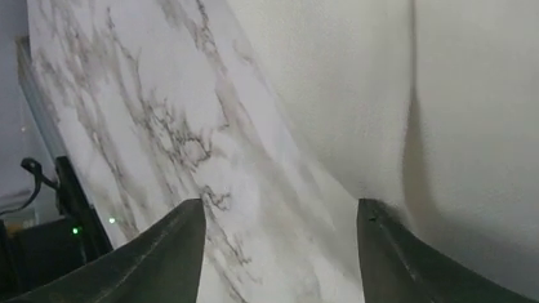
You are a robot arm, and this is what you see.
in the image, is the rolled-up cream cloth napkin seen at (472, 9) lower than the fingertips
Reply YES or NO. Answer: NO
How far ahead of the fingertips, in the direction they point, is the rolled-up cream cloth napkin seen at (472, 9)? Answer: About 0.019 metres
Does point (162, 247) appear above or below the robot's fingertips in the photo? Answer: Below
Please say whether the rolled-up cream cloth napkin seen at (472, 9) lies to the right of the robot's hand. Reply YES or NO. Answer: YES
